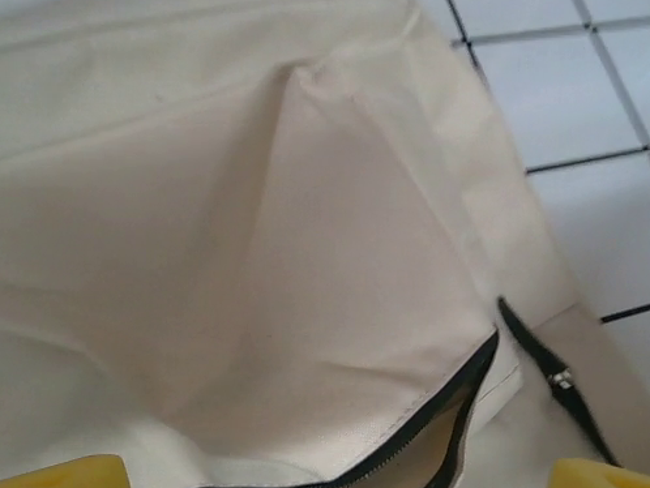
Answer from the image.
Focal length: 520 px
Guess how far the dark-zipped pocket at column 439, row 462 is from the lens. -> 218 mm
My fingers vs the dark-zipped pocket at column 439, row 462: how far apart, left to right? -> right by 43 mm
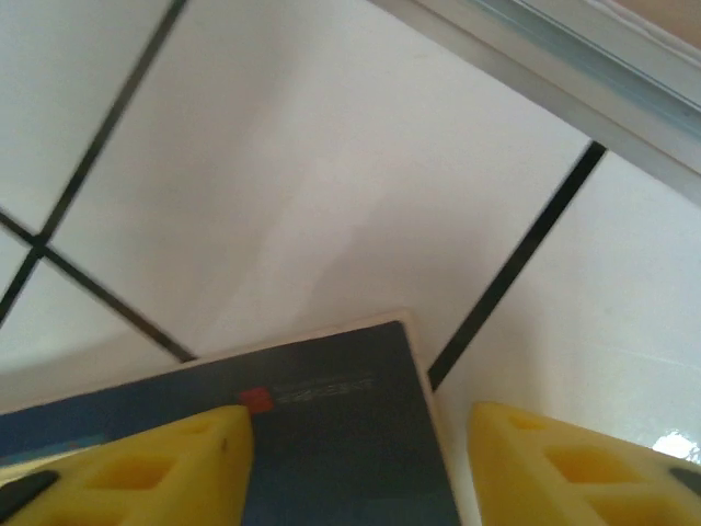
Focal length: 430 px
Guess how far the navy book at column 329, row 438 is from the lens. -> 99 mm
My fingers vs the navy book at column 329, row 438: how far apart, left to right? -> left by 7 mm
